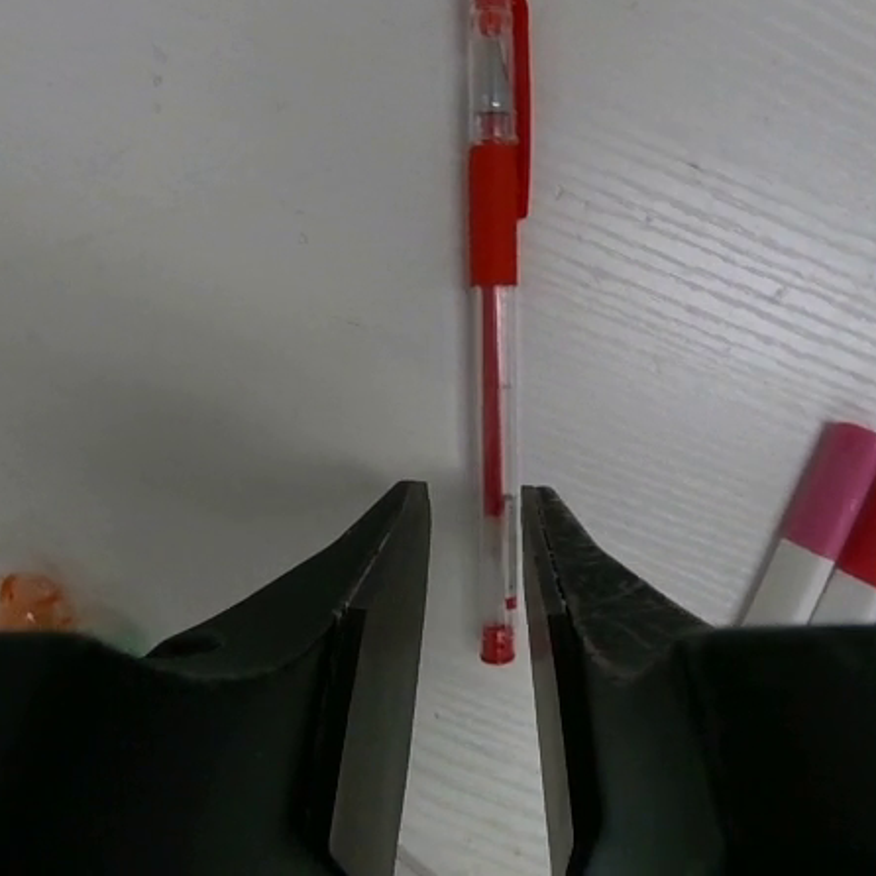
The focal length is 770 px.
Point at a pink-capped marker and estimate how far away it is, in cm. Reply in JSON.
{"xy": [839, 474], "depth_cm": 17.1}
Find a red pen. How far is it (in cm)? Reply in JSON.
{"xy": [499, 167], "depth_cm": 16.0}
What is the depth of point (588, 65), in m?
0.167
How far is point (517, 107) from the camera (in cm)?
16.5
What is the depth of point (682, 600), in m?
0.179
